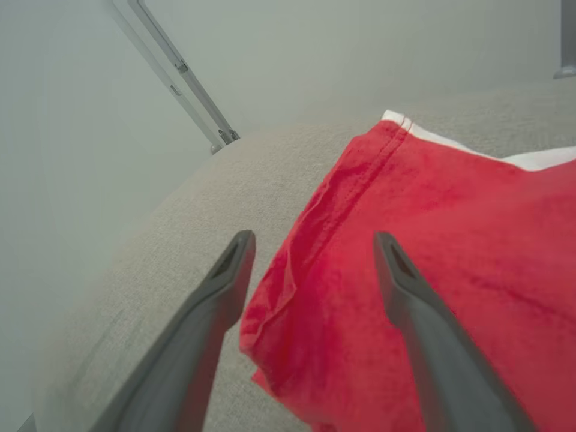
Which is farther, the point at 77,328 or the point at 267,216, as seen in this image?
the point at 77,328

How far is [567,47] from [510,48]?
7.7cm

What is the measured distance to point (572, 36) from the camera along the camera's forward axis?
15.39 inches

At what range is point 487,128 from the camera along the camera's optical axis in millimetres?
241

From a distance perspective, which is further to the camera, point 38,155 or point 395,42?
point 38,155

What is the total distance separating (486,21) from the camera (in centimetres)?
44.1

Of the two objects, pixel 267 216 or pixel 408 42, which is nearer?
pixel 267 216

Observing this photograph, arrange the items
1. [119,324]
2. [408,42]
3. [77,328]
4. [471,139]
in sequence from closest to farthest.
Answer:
[471,139]
[119,324]
[77,328]
[408,42]

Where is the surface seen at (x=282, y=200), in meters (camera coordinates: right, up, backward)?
(-0.006, 0.015, -0.300)

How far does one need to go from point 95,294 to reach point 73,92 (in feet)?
2.11

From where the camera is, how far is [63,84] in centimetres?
74.3

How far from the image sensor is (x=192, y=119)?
39.27 inches

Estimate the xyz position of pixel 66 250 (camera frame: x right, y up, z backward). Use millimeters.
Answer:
(-510, -80, -695)

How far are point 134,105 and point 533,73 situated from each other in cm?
94.5

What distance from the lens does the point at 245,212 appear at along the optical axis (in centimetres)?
31.8

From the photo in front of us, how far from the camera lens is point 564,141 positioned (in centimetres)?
19.2

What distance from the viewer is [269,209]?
0.30m

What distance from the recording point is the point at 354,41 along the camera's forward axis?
58.8 centimetres

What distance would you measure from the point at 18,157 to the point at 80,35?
371 mm

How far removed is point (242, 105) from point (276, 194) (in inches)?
28.15

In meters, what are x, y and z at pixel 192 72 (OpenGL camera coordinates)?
(-0.304, 0.459, -0.952)

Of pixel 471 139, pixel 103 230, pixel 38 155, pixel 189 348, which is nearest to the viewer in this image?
pixel 189 348

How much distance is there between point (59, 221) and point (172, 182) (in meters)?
0.33
